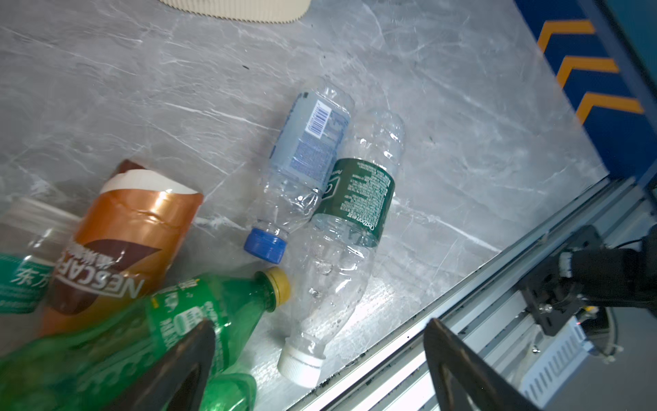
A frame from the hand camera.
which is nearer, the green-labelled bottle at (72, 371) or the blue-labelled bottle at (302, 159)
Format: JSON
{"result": "green-labelled bottle"}
